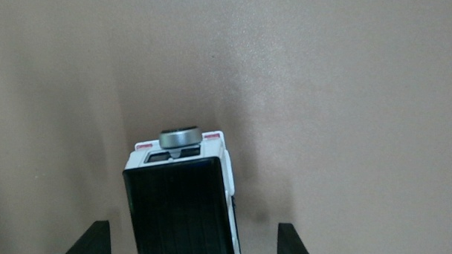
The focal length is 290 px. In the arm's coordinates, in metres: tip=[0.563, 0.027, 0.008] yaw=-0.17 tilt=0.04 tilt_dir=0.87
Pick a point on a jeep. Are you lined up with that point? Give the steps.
Jeep: at (181, 221)
Going straight down, the gripper lands at: (196, 230)
Error right in the image ≈ -0.005 m
Error up in the image ≈ 0.022 m
Image right, in the arm's axes = (cos(yaw), sin(yaw)) = (cos(-0.17), sin(-0.17)) = (0.986, -0.169)
Image up, in the arm's axes = (-sin(yaw), cos(yaw)) = (0.169, 0.986)
Move = error right × image right + error up × image up = -0.005 × (0.986, -0.169) + 0.022 × (0.169, 0.986) = (-0.001, 0.023) m
New position = tip + move = (0.563, 0.027) + (-0.001, 0.023) = (0.562, 0.050) m
Distance to move = √((-0.001)² + 0.023²) = 0.023 m
Lined up (within 0.02 m)? 0.023 ≥ 0.02, so no
